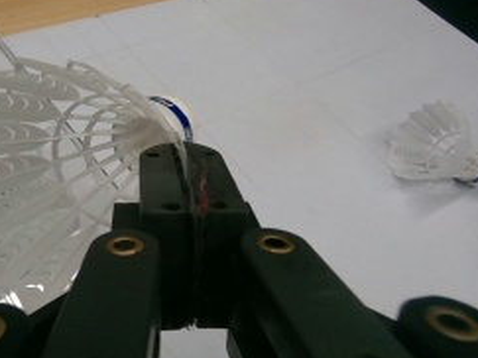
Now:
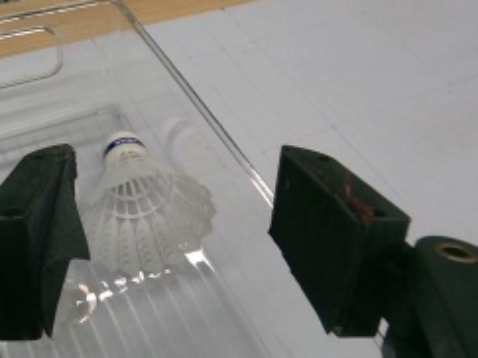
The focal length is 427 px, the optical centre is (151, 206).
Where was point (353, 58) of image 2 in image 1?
[216, 61]
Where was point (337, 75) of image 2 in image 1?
[202, 78]
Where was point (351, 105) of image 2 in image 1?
[214, 105]
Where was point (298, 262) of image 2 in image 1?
on the gripper
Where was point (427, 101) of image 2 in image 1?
[279, 99]
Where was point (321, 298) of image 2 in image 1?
on the gripper
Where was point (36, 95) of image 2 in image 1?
out of view
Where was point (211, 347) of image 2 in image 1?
hidden
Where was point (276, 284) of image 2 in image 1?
hidden
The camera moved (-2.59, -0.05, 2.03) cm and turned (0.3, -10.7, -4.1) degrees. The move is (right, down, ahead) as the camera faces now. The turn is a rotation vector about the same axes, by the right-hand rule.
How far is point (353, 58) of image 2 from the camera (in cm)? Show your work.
Match in image 1: (216, 61)
Lens distortion: small
With the camera's turn undone = (216, 61) rotated by (-0.3, 10.7, 4.1) degrees = (312, 64)
Disparity in x = 312 - 353 = -41 px
Pixels from centre = 312 - 151 = 161 px
Depth = (focal length * move right - pixels from centre * move ahead) / disparity = (427 * (-2.59) - 161 * 2.03) / (-41) = (-1105.93 - 326.83) / (-41) = -1432.76 / (-41) = 34.9 cm
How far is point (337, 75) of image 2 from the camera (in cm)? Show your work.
Match in image 1: (202, 78)
Lens distortion: small
With the camera's turn undone = (202, 78) rotated by (-0.3, 10.7, 4.1) degrees = (295, 82)
Disparity in x = 295 - 337 = -42 px
Pixels from centre = 295 - 151 = 144 px
Depth = (focal length * move right - pixels from centre * move ahead) / disparity = (427 * (-2.59) - 144 * 2.03) / (-42) = (-1105.93 - 292.32) / (-42) = -1398.25 / (-42) = 33.3 cm
